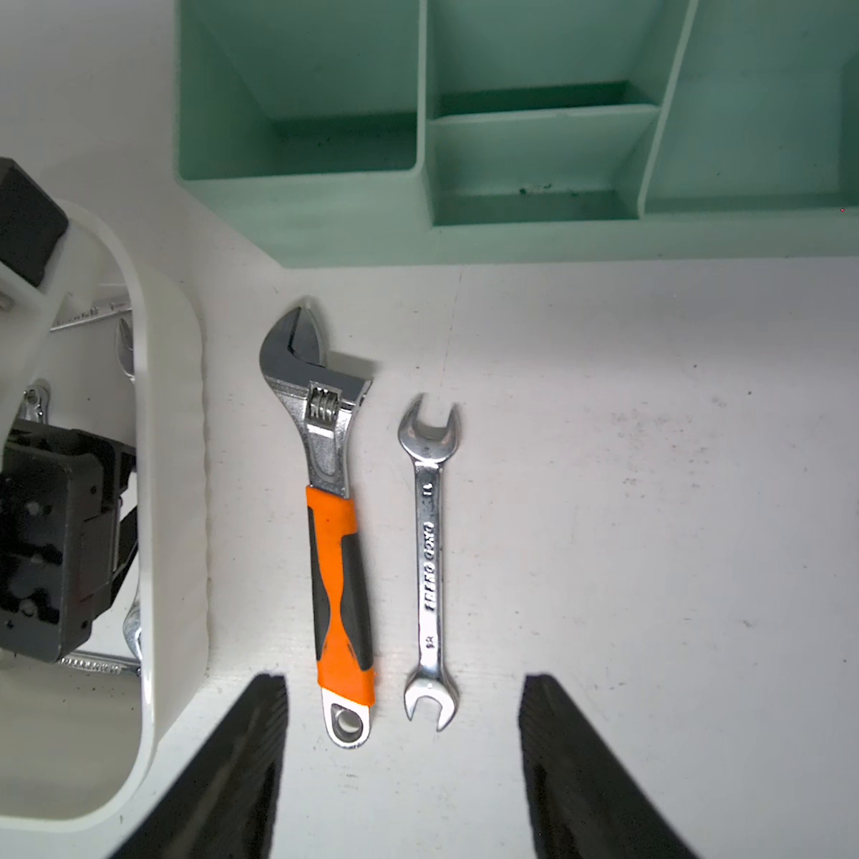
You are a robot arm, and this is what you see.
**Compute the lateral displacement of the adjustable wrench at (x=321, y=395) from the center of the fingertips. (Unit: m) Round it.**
It comes to 0.03m to the left.

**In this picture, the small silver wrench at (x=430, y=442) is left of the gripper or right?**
Right, that's it.

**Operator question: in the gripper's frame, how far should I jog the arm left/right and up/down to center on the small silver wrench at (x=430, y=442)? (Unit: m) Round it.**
Move 0.02m to the right and 0.02m down.

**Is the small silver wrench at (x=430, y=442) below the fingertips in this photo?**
No.

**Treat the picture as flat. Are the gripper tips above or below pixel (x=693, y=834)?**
The gripper tips appear above pixel (x=693, y=834) in the picture.

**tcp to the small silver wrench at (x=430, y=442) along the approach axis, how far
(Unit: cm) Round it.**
Around 14cm to go.

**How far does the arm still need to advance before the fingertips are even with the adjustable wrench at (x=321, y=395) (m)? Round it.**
That'd be 0.15m.

